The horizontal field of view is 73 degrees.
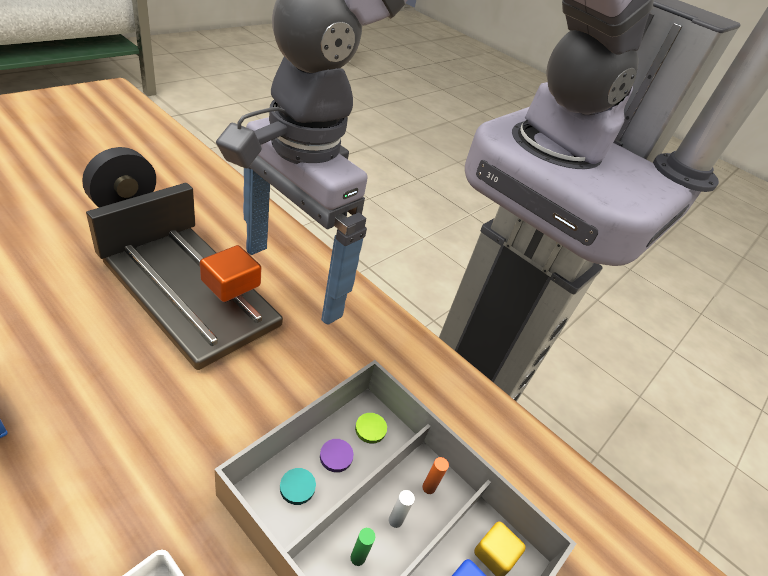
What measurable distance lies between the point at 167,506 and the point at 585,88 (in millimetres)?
640

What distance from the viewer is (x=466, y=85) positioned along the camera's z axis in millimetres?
3639

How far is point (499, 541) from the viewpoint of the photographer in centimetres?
47.6

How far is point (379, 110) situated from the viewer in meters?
3.074

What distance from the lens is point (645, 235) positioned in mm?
641

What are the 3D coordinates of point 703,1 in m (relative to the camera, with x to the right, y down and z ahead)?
(2.013, -1.805, 3.289)

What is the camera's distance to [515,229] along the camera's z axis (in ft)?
3.169

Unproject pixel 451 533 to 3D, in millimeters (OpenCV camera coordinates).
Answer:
(65, 235, 499)

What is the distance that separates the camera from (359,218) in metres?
0.487

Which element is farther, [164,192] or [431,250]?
[431,250]

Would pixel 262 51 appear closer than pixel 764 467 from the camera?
No

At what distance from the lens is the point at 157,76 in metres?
2.843

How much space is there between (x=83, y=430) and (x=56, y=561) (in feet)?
0.395

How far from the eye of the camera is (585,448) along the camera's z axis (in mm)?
1610

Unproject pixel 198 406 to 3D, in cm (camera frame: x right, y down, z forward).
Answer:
(-19.5, 12.5, 54.9)

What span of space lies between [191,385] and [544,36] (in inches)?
169.33

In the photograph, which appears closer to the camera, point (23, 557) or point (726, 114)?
point (23, 557)

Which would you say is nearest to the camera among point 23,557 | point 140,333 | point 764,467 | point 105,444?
point 23,557

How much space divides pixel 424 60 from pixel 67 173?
3489 millimetres

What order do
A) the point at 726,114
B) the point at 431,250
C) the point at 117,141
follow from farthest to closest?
the point at 431,250, the point at 117,141, the point at 726,114

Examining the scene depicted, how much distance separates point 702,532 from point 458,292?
106.6 cm

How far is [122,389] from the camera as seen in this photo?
546 millimetres

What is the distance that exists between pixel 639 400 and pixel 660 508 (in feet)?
1.285
